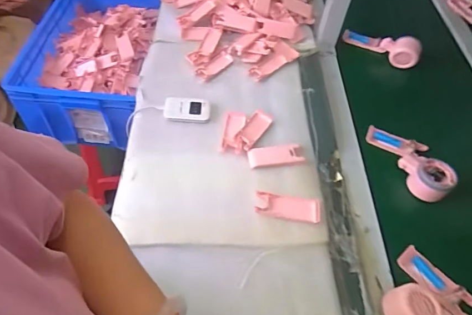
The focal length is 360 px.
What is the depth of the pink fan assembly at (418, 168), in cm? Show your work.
Opposite edges: (370, 125), (443, 198)
Actual size ≈ 18.9 cm
Apparent size = √((443 − 370)² + (198 − 125)²) = 103 px
Distance from the camera = focal length × actual size ÷ apparent size = 360 × 18.9 ÷ 103 = 66.1 cm
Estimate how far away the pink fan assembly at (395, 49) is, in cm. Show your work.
Opposite edges: (342, 39), (422, 47)
Actual size ≈ 19.3 cm
Apparent size = √((422 − 342)² + (47 − 39)²) = 80 px
Distance from the camera = focal length × actual size ÷ apparent size = 360 × 19.3 ÷ 80 = 86.8 cm
